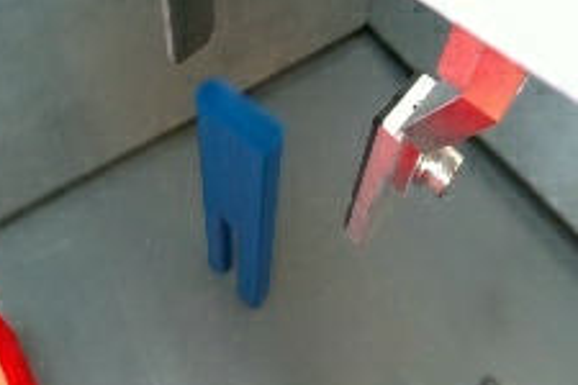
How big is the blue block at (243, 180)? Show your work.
True span ≈ 9.8 cm
Edges: (237, 94), (253, 306)
Span in pixels = √((253 − 237)² + (306 − 94)²) = 213 px
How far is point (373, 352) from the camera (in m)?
0.22
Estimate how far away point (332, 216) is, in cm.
26.1
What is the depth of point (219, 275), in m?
0.24
